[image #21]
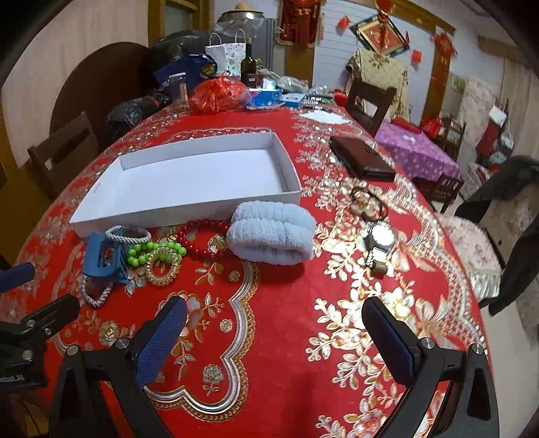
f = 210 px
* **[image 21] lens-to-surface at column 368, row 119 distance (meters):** 0.65
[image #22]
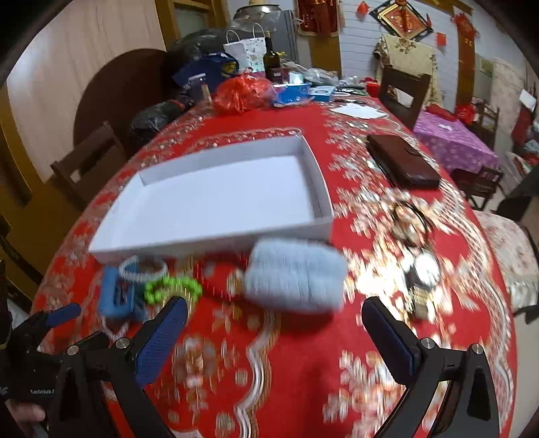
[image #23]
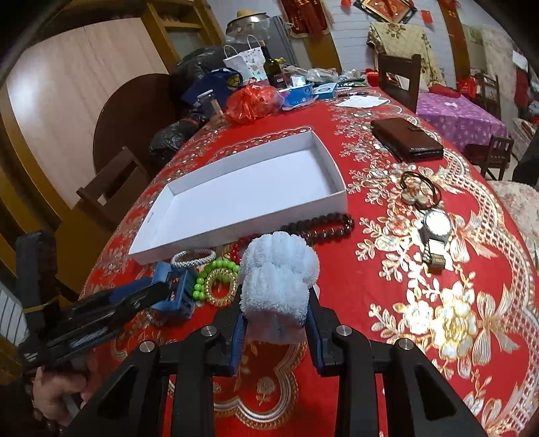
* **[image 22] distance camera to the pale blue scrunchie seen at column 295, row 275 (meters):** 0.14
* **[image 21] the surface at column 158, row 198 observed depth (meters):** 0.27
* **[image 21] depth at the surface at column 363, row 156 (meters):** 0.35
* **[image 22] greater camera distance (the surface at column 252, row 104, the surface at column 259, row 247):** surface at column 252, row 104
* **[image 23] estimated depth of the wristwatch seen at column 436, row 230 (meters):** 0.16
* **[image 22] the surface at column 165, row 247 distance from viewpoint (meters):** 0.21
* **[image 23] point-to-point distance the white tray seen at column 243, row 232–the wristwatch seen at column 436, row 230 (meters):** 0.22
